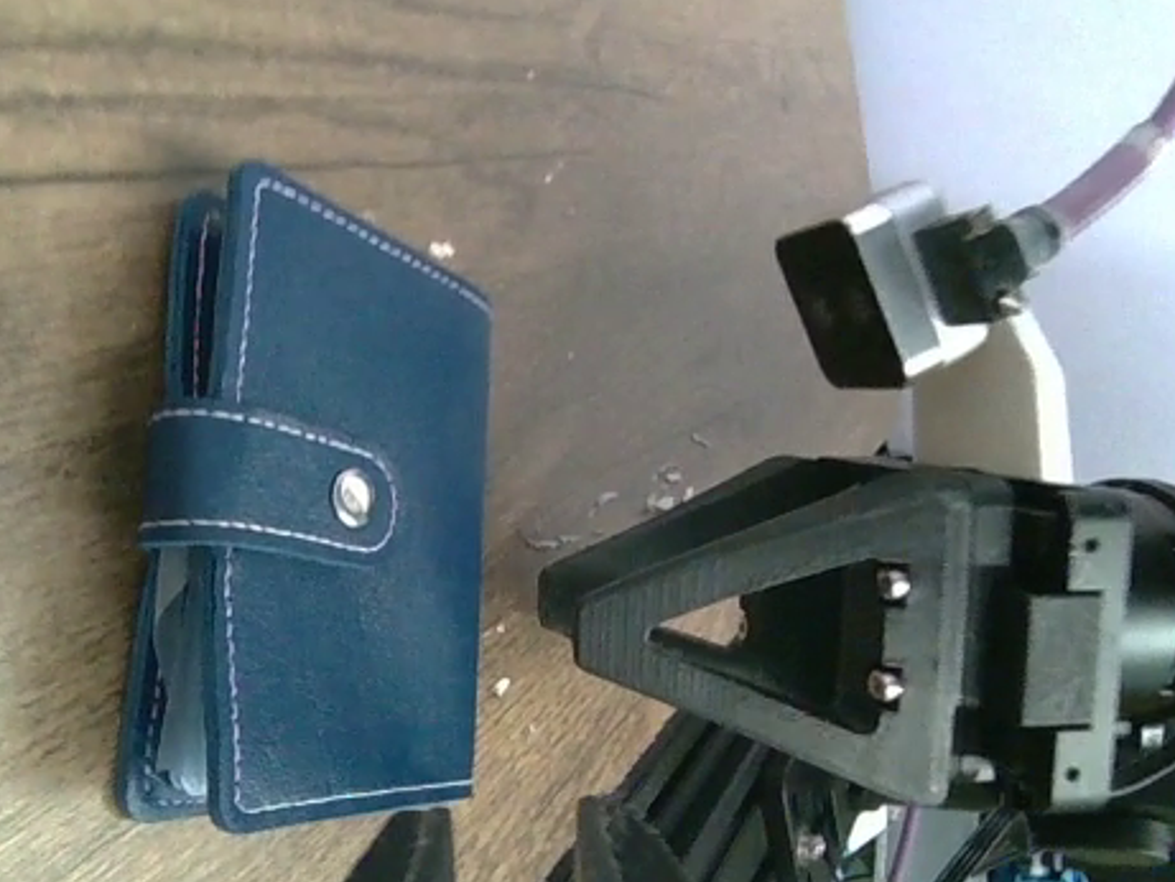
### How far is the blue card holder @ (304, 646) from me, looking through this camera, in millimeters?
Approximately 157 mm.

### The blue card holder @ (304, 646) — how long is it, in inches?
Approximately 4.0 in.

